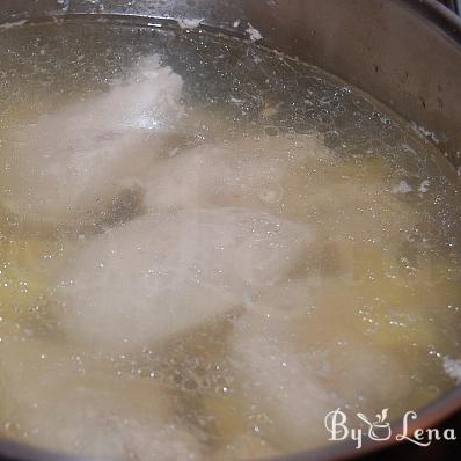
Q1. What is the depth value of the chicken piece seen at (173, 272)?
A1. 46.4 cm

